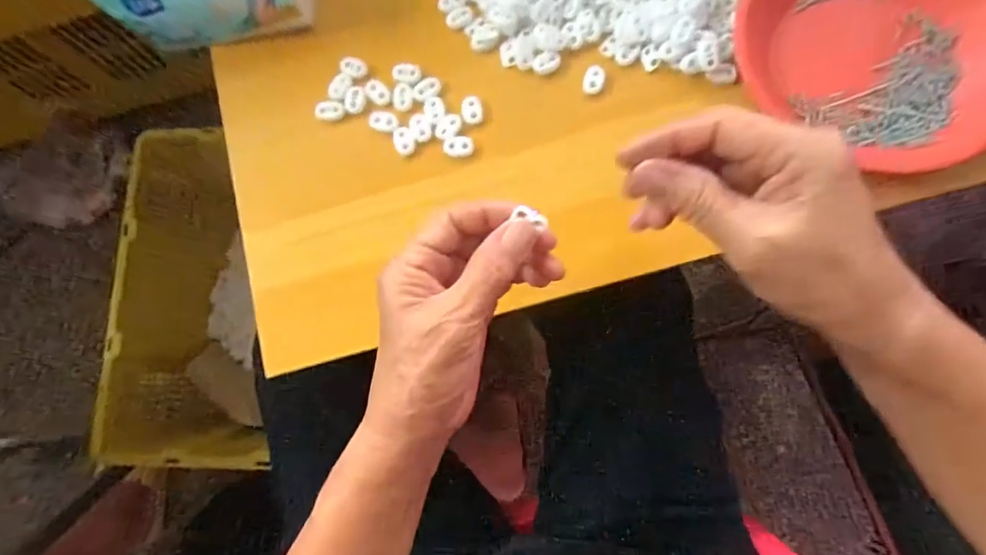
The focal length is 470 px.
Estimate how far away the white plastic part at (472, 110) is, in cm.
36.0
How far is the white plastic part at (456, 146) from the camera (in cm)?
35.7
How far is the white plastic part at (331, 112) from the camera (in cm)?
36.7
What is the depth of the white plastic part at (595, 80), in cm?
36.3
